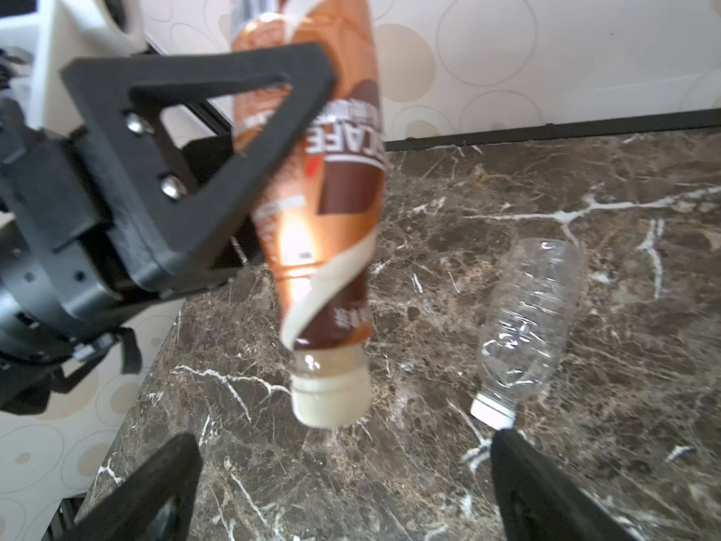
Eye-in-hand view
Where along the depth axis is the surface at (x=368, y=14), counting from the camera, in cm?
11.7 centimetres.

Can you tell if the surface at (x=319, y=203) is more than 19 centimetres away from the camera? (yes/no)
No.

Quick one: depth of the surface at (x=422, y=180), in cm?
That's 44.6 centimetres.

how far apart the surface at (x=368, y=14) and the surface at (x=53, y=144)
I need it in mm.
109 millimetres

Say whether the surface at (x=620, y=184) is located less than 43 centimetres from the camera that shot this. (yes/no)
Yes.

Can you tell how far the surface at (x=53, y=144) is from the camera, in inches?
It's about 3.4 inches away.

